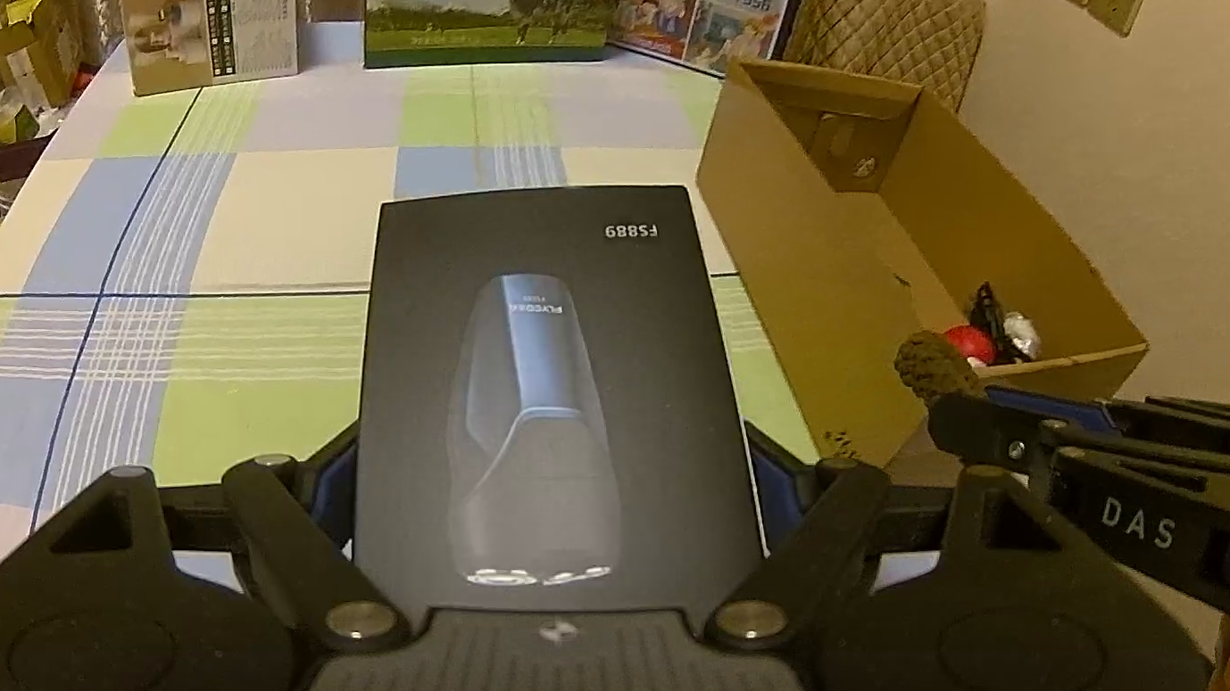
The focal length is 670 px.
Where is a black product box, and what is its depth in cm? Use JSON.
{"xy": [552, 452], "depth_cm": 12.2}
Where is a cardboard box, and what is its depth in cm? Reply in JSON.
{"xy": [860, 275], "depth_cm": 34.4}
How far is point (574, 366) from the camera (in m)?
0.132
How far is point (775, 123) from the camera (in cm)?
43.3
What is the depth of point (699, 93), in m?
0.731
